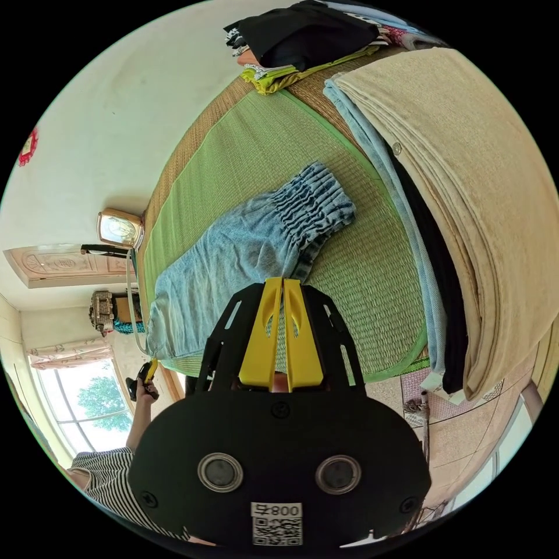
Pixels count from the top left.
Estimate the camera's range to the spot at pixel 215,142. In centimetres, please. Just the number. 37.1
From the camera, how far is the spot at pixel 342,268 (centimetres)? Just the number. 19.5
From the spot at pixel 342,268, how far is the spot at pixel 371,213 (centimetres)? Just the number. 7.7
